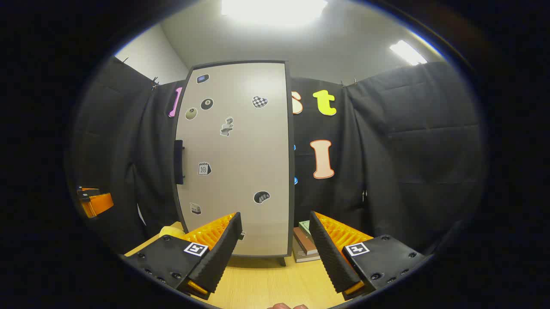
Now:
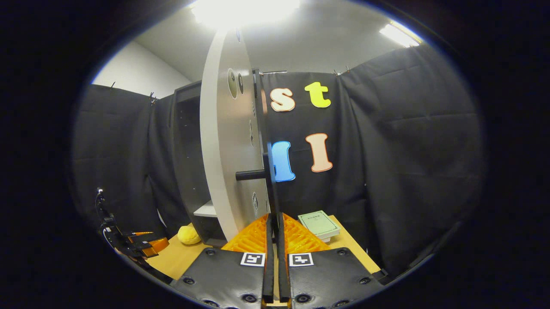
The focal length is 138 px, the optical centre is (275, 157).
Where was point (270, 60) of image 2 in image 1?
hidden
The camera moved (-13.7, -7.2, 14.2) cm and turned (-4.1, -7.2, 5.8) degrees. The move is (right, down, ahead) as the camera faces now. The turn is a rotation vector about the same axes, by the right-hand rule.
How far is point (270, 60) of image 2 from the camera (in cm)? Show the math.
In image 1: hidden, so can't triangulate
Estimated depth ≈ 95.8 cm
